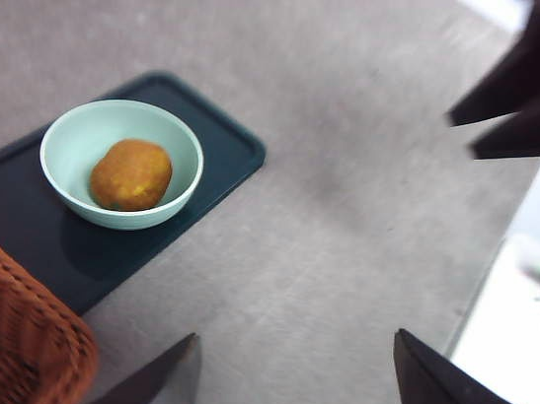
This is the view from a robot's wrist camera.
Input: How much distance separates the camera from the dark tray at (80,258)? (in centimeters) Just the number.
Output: 36.3
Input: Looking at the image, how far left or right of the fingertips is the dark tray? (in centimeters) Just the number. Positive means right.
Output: -17.8
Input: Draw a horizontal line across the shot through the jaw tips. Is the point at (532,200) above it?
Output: yes
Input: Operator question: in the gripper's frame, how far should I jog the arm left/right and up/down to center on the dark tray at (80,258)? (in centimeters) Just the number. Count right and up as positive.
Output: [-17.8, -7.3]
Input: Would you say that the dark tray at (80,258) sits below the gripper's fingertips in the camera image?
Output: no
